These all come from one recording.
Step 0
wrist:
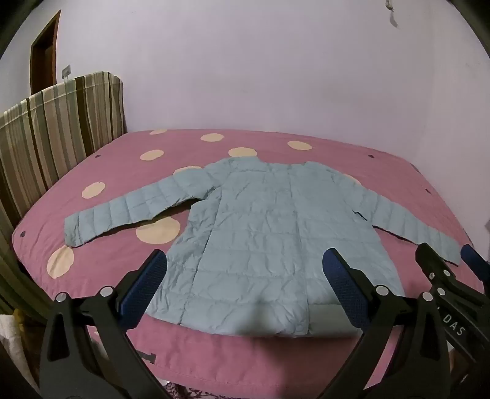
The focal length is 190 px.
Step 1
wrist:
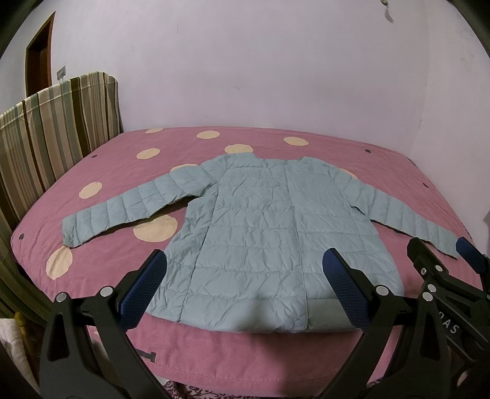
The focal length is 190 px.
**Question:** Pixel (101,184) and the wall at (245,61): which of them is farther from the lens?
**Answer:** the wall at (245,61)

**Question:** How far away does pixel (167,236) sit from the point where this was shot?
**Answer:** 36.1cm

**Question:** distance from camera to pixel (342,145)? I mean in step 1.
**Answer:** 79.7cm

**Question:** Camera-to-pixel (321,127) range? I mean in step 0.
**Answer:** 87.3cm

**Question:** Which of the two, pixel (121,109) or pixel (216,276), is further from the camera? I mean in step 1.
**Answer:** pixel (121,109)

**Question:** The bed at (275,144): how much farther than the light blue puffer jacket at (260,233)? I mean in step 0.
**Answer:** 42.0cm

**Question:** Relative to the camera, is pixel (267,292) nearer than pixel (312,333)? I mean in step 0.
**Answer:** no

